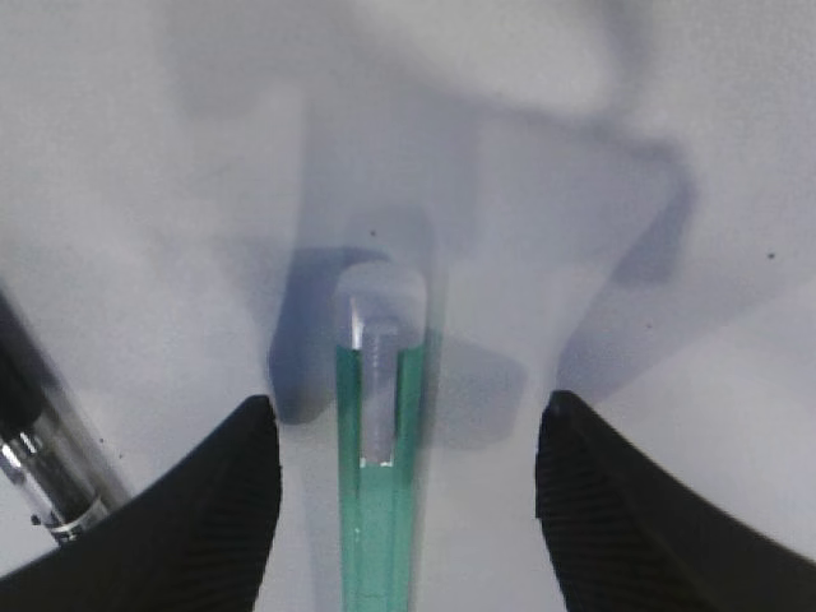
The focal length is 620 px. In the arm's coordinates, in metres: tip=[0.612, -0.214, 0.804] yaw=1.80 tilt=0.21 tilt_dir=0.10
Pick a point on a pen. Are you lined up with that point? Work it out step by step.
Pen: at (380, 298)
Going straight down, the gripper lands at: (404, 413)
Error right in the picture ~ -0.005 m
Error up in the picture ~ 0.029 m
Picture right, in the arm's axes = (cos(yaw), sin(yaw)) = (cos(1.80), sin(1.80)) = (-0.227, 0.974)
Picture up, in the arm's axes = (-sin(yaw), cos(yaw)) = (-0.974, -0.227)
Move = error right * picture right + error up * picture up = -0.005 * (-0.227, 0.974) + 0.029 * (-0.974, -0.227) = (-0.027, -0.011) m
New position = tip + move = (0.612, -0.214) + (-0.027, -0.011) = (0.585, -0.225) m
Length of the move = sqrt((-0.027)**2 + (-0.011)**2) = 0.029 m
Lined up (within 0.02 m)? 0.029 >= 0.02, so no
